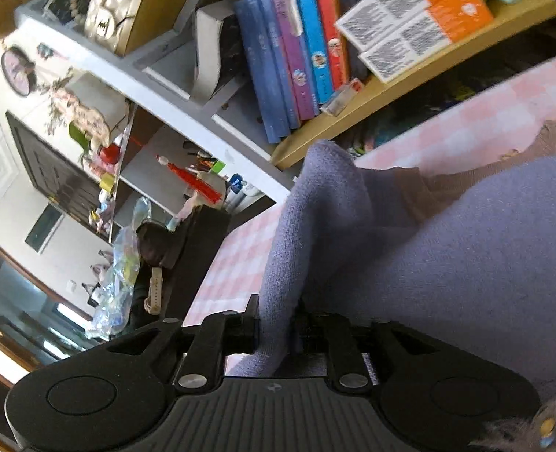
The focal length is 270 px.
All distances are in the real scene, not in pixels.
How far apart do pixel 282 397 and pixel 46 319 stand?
3.139 meters

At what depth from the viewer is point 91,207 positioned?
63.83 inches

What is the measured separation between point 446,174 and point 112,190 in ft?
2.700

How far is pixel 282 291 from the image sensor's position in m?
0.097

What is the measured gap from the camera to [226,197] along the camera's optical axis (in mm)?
616

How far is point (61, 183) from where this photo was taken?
148.2cm

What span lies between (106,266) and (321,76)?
2455 mm

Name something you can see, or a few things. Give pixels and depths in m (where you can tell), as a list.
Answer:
- dark box (194, 245): 0.507 m
- plastic bag (121, 271): 0.440 m
- lavender garment (447, 256)

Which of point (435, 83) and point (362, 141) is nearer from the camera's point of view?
point (435, 83)

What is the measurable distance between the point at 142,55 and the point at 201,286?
0.391m

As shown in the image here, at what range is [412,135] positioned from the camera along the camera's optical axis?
21.8 centimetres

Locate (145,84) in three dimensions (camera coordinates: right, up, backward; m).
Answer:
(-0.168, 0.183, -0.288)

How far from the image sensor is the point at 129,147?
561 millimetres

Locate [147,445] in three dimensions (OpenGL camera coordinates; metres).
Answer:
(-0.023, -0.039, -0.033)

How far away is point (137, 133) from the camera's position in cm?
54.7

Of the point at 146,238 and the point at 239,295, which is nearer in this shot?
the point at 239,295

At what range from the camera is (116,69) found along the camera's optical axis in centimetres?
27.1

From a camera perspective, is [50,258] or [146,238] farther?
[50,258]
